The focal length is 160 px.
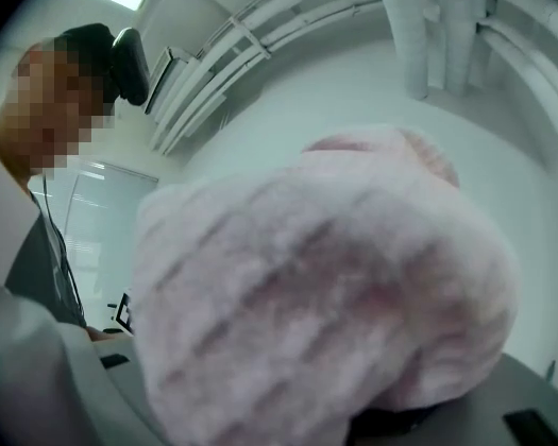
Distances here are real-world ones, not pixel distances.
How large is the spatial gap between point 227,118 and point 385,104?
62.22 inches

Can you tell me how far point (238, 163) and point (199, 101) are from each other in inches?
35.58

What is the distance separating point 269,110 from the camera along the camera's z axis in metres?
1.12

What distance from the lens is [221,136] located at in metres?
1.56

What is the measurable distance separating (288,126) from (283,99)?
336 mm

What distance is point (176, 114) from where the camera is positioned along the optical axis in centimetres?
151.6

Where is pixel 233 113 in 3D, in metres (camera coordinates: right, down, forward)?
(-0.513, -1.171, 1.548)

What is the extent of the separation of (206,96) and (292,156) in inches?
48.27

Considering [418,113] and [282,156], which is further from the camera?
[282,156]

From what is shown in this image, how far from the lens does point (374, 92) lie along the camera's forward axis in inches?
24.24

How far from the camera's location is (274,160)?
3.107 feet

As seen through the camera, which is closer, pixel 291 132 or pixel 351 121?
pixel 351 121

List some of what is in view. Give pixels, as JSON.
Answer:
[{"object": "pink laundry", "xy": [313, 304]}]

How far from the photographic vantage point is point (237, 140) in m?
1.30

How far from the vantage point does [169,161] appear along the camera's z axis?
216.8cm

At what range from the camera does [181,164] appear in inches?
90.00

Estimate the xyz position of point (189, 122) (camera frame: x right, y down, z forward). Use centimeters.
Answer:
(-102.2, -112.0, 157.7)

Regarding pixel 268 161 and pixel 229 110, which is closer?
pixel 268 161
